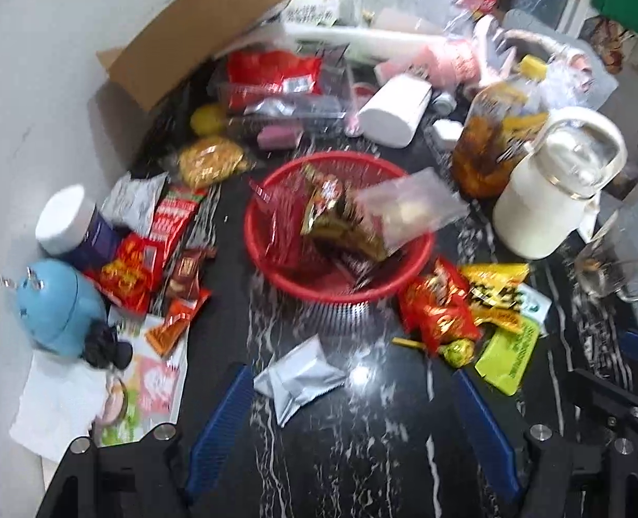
point-to-point distance the cardboard box at (194,30)–the silver packet at (298,383) = 0.386 m
the yellow peanut packet at (498,289) distance from viewpoint = 0.280 m
the cardboard box at (194,30) z-depth = 0.277 m
distance the yellow peanut packet at (498,289) to the yellow-green sachet at (506,357) = 0.069 m
dist the white jug at (548,202) to the oil bottle at (497,139) = 0.095 m
